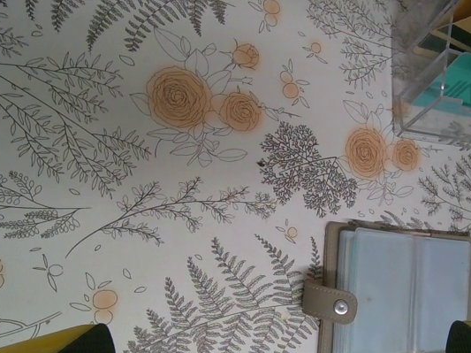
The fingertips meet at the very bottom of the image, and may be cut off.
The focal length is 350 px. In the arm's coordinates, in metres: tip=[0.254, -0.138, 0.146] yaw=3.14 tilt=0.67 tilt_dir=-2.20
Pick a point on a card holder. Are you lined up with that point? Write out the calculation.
Card holder: pixel (403, 296)
Spot straight below the gripper: (187, 283)
Offset right in the picture ≈ 0.166 m
Offset up in the picture ≈ -0.021 m
Picture right, in the arm's axes = (cos(yaw), sin(yaw)) = (cos(3.14), sin(3.14)) = (-1.000, 0.002)
Picture up, in the arm's axes = (-sin(yaw), cos(yaw)) = (-0.002, -1.000)
Move = offset right × picture right + offset up × picture up = 0.166 × (-1.000, 0.002) + (-0.021) × (-0.002, -1.000) = (-0.166, 0.021) m
New position = tip + move = (0.254, -0.138) + (-0.166, 0.021) = (0.088, -0.117) m
Length of the move = √((-0.166)² + 0.021²) = 0.167 m
Lined up (within 0.02 m)? 0.167 ≥ 0.02, so no
